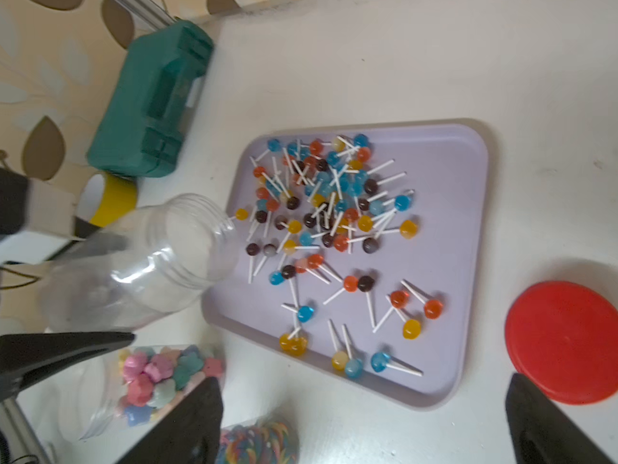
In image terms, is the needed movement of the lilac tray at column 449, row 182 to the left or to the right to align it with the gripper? left
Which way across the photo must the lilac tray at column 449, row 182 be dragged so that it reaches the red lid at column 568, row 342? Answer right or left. right
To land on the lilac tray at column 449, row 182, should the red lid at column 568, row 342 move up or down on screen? up
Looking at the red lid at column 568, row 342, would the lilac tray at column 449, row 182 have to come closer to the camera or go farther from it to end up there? closer
